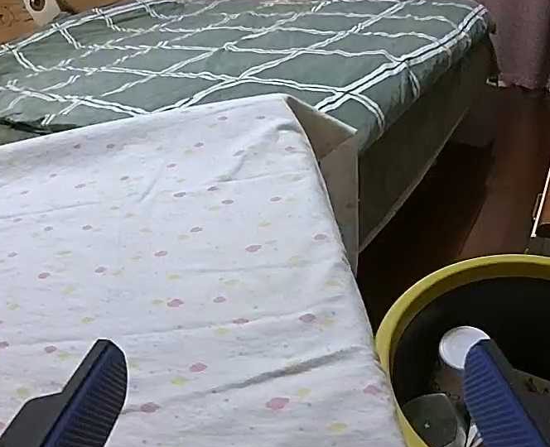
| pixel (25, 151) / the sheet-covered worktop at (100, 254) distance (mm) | 251 |
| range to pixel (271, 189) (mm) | 458 |
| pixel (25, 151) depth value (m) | 0.562 |
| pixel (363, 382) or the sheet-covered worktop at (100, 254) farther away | sheet-covered worktop at (100, 254) |
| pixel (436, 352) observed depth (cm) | 40.8 |
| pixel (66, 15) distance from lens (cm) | 248.6 |
